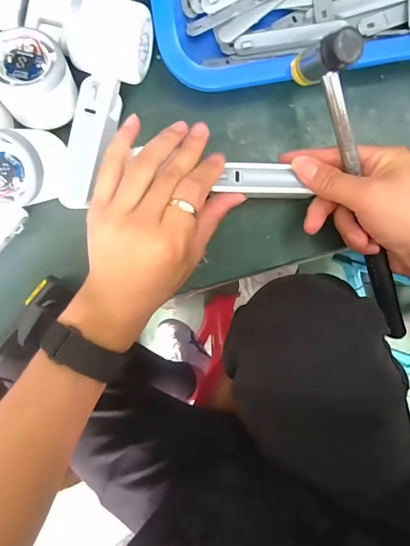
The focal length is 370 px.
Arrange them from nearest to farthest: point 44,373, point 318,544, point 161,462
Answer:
point 44,373, point 318,544, point 161,462

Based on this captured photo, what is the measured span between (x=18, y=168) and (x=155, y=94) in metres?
0.14

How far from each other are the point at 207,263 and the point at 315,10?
235mm

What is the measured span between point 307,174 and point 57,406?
0.25 meters

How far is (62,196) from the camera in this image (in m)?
0.30

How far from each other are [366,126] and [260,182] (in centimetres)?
12.5

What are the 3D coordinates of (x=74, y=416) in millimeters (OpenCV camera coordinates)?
(-95, 105, 285)

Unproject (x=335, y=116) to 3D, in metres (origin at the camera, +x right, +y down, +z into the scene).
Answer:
(0.096, -0.115, 0.259)

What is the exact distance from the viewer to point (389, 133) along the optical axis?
1.054 ft

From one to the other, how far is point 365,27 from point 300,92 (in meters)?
0.07

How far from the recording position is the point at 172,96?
1.098ft

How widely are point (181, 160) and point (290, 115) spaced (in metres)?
0.13

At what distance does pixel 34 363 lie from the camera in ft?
0.94

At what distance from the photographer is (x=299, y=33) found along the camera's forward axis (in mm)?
295

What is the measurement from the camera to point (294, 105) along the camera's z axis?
0.32m

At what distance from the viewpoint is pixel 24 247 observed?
0.37 metres

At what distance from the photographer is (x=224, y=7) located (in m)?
0.30

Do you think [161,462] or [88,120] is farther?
[161,462]

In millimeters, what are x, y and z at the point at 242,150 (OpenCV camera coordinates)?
(36, -115, 336)

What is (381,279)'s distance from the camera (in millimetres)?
301

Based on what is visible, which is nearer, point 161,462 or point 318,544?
point 318,544

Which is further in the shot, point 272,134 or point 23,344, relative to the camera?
point 272,134

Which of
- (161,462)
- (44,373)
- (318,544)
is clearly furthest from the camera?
(161,462)
